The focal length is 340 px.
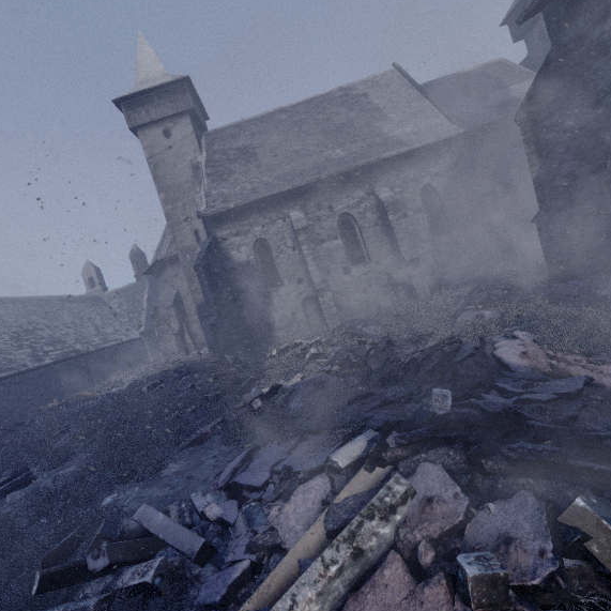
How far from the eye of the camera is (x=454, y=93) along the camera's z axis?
19128mm

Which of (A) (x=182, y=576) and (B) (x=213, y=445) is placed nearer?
(A) (x=182, y=576)

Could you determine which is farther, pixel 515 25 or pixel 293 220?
pixel 515 25

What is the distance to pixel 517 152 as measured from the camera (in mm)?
17191

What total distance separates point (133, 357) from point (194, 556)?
30757mm

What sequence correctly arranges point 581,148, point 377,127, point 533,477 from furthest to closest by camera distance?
point 377,127
point 581,148
point 533,477

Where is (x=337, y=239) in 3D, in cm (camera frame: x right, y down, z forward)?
(159, -331, 1688)

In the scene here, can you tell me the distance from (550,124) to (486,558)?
10.7 meters

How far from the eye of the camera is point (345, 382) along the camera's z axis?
6657 mm

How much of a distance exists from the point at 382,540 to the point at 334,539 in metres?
0.35

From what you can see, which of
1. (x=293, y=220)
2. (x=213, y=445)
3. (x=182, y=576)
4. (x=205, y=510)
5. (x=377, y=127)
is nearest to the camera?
(x=182, y=576)

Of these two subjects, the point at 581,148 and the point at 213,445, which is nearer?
the point at 213,445

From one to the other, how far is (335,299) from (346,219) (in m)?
4.04

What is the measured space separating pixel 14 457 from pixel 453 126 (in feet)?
70.6

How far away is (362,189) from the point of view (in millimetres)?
16803

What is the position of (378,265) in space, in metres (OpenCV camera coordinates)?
(3.60, -1.99, 16.95)

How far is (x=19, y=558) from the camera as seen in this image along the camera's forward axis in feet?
14.0

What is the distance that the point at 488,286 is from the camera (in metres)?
10.8

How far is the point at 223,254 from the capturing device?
16816 mm

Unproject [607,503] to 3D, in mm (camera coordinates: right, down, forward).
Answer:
(1647, 1077, 1901)

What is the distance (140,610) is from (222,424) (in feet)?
13.3

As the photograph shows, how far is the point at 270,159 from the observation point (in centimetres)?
1804

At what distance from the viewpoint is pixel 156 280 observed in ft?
83.9
